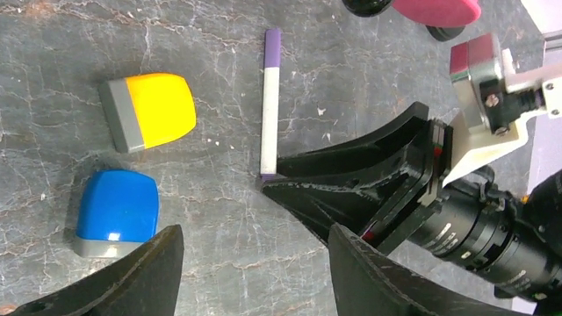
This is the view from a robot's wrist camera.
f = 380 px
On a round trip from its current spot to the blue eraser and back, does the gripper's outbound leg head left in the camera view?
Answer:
yes
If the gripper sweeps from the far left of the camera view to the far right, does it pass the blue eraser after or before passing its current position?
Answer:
before
